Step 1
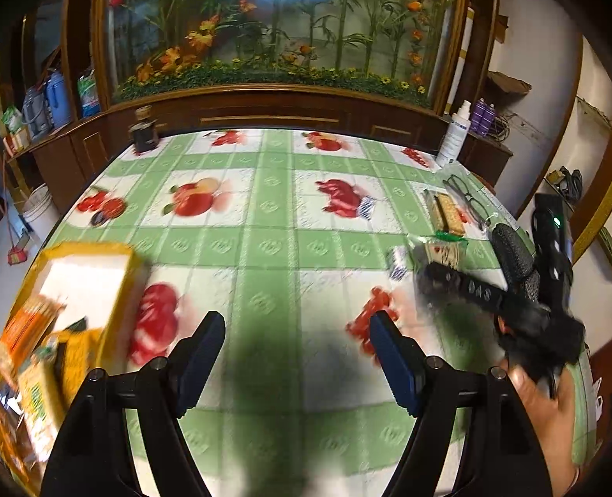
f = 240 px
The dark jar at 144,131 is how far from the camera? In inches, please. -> 14.1 inches.
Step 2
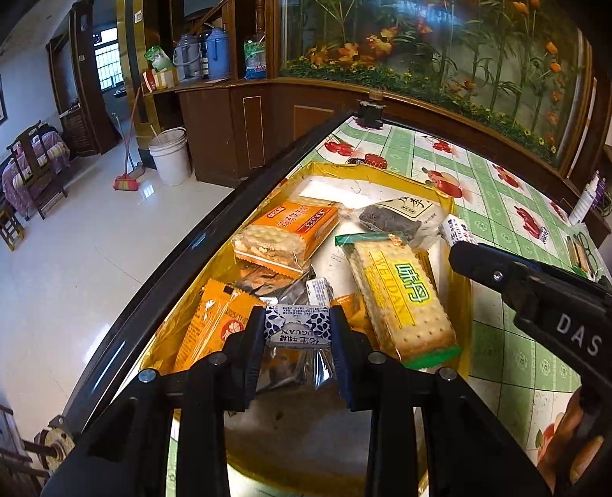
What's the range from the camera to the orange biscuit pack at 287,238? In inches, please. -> 6.9 inches.
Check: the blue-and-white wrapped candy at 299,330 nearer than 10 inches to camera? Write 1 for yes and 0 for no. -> 1
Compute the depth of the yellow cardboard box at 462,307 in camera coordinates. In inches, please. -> 5.9 inches.
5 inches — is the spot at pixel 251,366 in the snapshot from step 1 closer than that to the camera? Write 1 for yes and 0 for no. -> 0
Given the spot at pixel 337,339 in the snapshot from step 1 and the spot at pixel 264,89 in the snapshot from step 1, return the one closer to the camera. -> The spot at pixel 337,339 in the snapshot from step 1.
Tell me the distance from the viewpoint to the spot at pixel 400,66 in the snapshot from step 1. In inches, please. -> 36.3 inches.
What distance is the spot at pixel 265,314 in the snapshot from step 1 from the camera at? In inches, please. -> 8.0 inches.
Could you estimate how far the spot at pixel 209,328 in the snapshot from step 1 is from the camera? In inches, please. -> 3.7 inches.
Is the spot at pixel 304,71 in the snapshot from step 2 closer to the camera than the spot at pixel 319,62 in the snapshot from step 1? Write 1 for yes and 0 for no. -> 0
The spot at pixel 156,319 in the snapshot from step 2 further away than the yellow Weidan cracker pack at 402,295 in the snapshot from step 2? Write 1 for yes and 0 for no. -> 1
